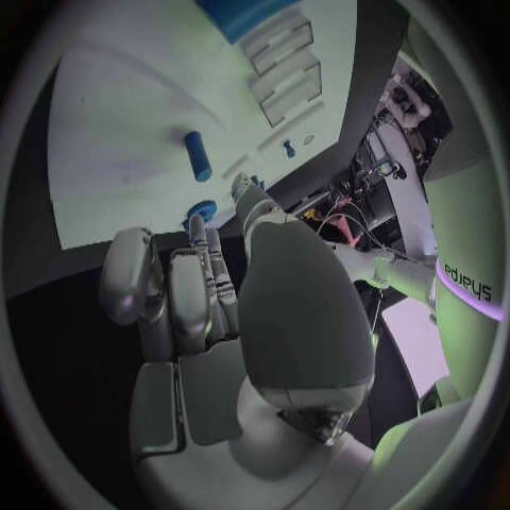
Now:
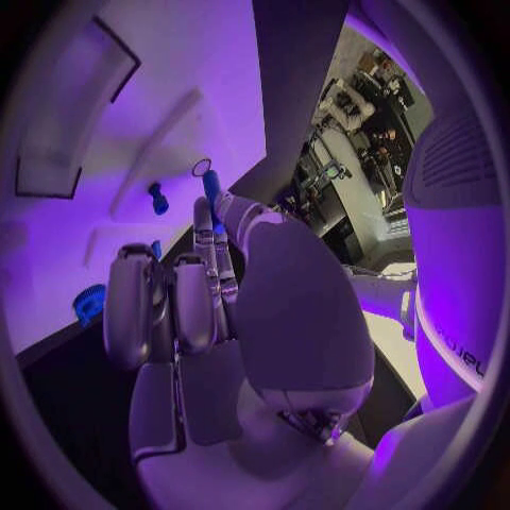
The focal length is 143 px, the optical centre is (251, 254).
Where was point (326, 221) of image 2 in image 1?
[375, 216]
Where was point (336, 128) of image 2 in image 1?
[393, 123]
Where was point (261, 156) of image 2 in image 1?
[334, 141]
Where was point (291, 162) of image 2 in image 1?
[352, 149]
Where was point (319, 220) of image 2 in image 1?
[369, 213]
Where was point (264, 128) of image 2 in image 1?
[341, 123]
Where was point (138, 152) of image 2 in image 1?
[291, 121]
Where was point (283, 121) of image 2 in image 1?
[352, 121]
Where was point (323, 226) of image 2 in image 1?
[372, 221]
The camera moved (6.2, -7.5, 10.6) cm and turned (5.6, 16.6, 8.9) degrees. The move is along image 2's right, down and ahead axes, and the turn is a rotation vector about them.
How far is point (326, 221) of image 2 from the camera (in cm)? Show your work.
Same point in image 1: (375, 216)
Lens distortion: too large to triangulate
Depth by eye ≈ 131.5 cm
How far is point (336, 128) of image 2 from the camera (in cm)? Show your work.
Same point in image 1: (393, 123)
Lens distortion: too large to triangulate
Depth by eye ≈ 195.2 cm
